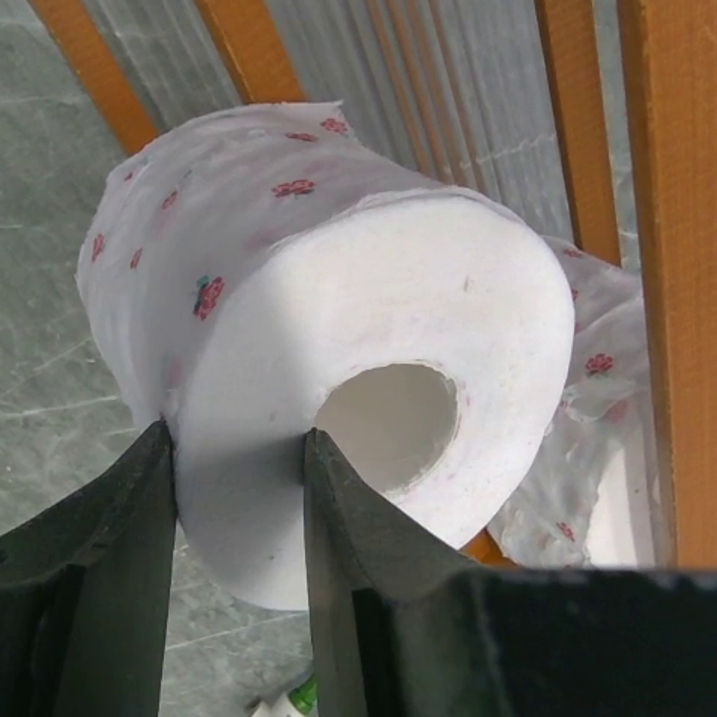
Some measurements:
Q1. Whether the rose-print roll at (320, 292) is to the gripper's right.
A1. Yes.

